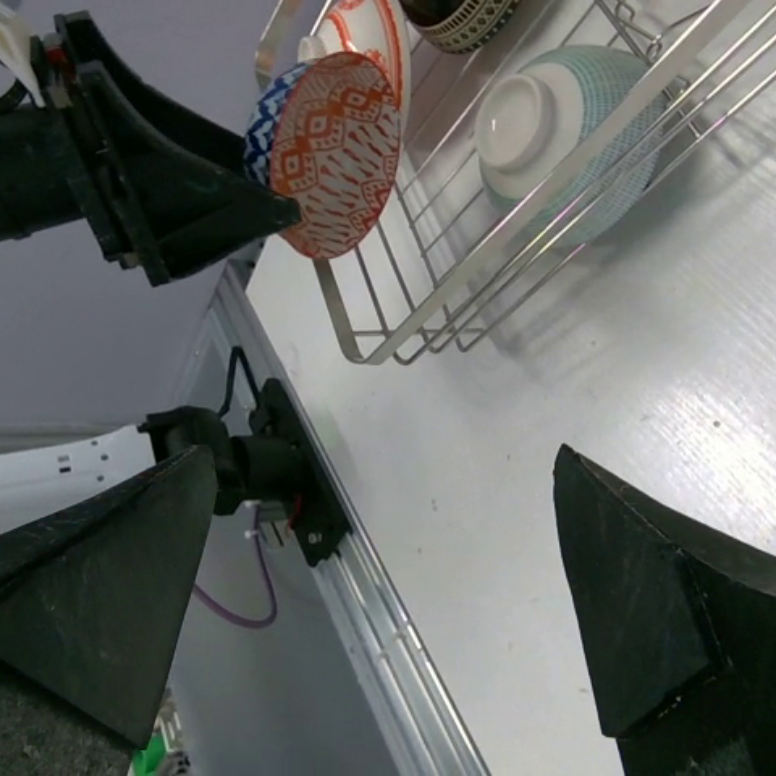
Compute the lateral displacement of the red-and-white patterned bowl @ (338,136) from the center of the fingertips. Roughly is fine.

Probably 3 cm to the left.

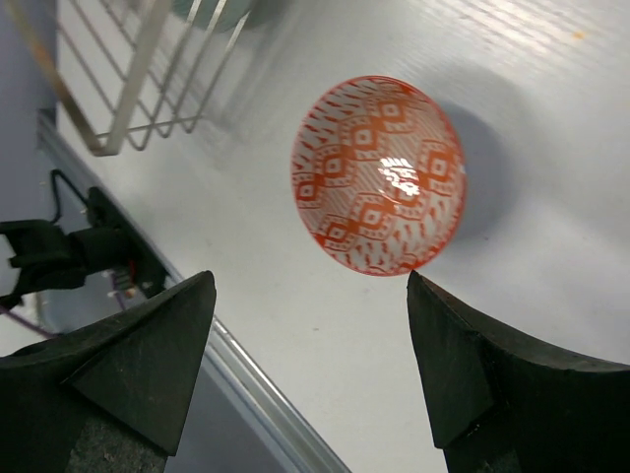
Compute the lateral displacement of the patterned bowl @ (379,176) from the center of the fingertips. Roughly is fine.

Probably 4 cm to the right.

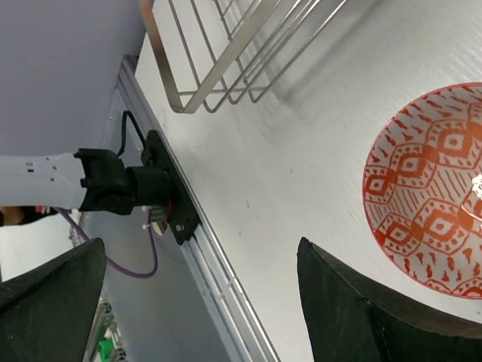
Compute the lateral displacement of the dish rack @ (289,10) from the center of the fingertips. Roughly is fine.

Probably 8 cm to the right.

